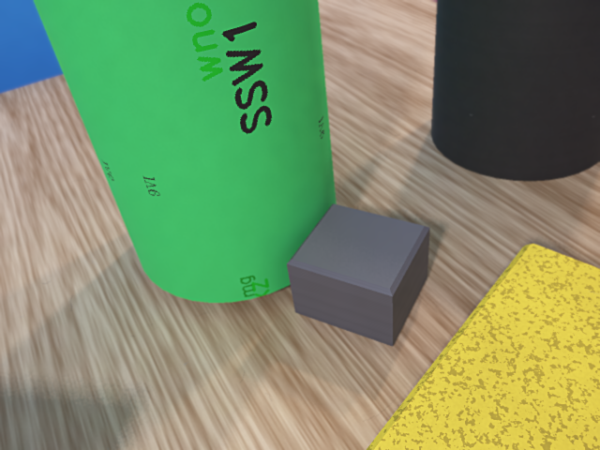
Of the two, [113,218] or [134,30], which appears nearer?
[134,30]

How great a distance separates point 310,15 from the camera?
0.492 feet

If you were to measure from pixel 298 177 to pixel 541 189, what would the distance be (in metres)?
0.110

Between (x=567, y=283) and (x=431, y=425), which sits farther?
(x=567, y=283)

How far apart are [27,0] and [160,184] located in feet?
0.970

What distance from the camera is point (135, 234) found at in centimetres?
18.2

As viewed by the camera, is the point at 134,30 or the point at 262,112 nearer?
the point at 134,30

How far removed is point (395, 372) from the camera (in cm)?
16.5

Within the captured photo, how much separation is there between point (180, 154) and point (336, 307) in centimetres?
6.6

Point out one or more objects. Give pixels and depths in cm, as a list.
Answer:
- block (360, 272): 16.3 cm

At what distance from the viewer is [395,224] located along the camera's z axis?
0.581ft

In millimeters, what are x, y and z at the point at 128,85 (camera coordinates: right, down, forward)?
(-42, -34, 137)

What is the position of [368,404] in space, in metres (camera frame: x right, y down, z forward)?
(0.019, 0.051, 0.158)

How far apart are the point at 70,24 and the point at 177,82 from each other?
2.8 centimetres

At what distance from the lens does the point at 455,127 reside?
0.758 ft

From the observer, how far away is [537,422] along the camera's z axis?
0.123m

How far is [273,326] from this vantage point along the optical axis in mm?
183

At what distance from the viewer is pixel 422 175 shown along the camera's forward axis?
0.778 feet
